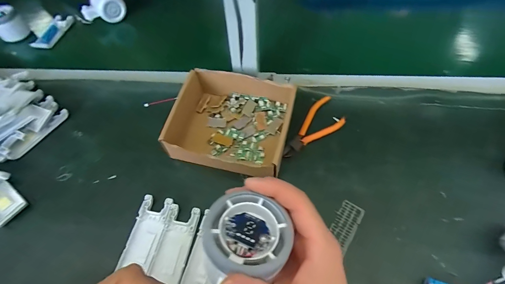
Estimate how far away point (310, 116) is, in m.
0.403
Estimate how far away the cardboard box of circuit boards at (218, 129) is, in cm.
39.3
